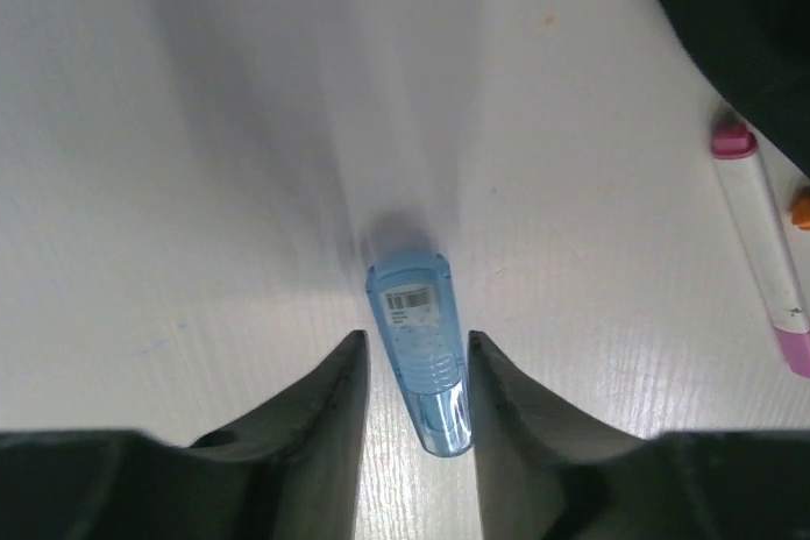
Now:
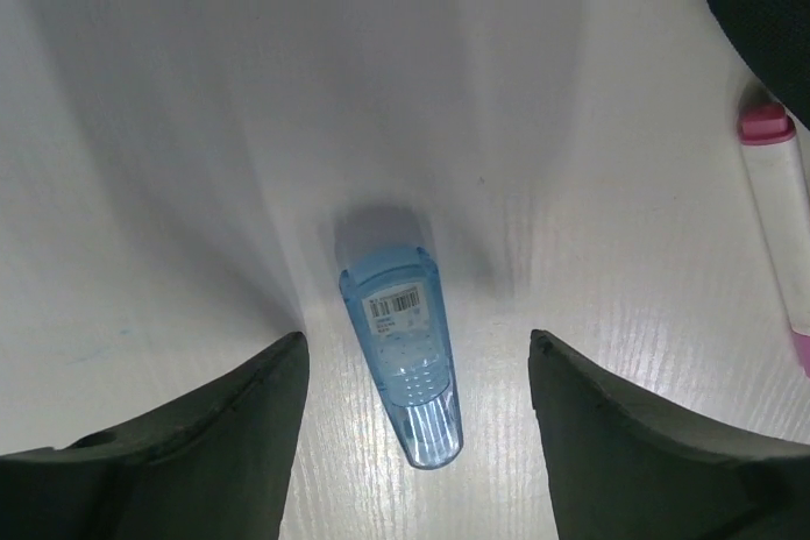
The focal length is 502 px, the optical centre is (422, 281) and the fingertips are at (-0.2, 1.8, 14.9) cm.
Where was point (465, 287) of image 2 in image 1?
[480, 285]
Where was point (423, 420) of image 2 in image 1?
[436, 409]
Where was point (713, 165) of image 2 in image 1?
[692, 177]
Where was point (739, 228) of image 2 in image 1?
[718, 233]
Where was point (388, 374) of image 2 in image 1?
[403, 361]
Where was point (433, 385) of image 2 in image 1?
[447, 376]
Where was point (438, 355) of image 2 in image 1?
[449, 351]
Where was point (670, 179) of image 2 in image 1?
[656, 189]
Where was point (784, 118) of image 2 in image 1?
[747, 135]
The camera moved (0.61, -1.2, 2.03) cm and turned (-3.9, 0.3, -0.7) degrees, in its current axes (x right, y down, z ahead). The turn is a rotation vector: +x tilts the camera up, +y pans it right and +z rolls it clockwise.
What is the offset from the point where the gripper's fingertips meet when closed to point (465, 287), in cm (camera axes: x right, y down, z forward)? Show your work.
Same point in image 1: (480, 285)
Lens distortion: small
Without the rotation = (480, 285) rotated by (3.9, -0.3, 0.7) degrees = (478, 251)
Parallax in y = 251 - 287 = -36 px
Pixels from centre = 251 - 281 = -30 px
Depth = (focal length · move down - pixels from centre · move ahead) / parallax = (502 · (-1.2) - (-30) · 2.03) / (-36) = (-602.4 - (-60.9)) / (-36) = -541.5 / (-36) = 15.0 cm
Right of the camera = (x - centre x) · depth / focal length = (465 - 422) · 15.0 / 502 = 1.3 cm
Down from the camera = (y - centre y) · depth / focal length = (287 - 281) · 15.0 / 502 = 0.2 cm
Offset = (right, down, depth) - fingertips = (1.3, 0.2, 15.0) - (-0.2, 1.8, 14.9) = (1.5, -1.6, 0.1) cm
Between the fingers? maybe
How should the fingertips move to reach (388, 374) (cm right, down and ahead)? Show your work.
Same point in image 1: (403, 361)
Lens distortion: small
Without the rotation = (403, 361) rotated by (3.9, -0.3, 0.7) degrees = (400, 326)
Parallax in y = 326 - 374 = -48 px
Pixels from centre = 326 - 281 = 45 px
Depth = (focal length · move down - pixels from centre · move ahead) / parallax = (502 · (-1.2) - 45 · 2.03) / (-48) = (-602.4 - 91.35) / (-48) = -693.75 / (-48) = 14.5 cm
Right of the camera = (x - centre x) · depth / focal length = (388 - 422) · 14.5 / 502 = -1.0 cm
Down from the camera = (y - centre y) · depth / focal length = (374 - 281) · 14.5 / 502 = 2.7 cm
Offset = (right, down, depth) - fingertips = (-1.0, 2.7, 14.5) - (-0.2, 1.8, 14.9) = (-0.8, 0.9, -0.4) cm
Between the fingers? yes
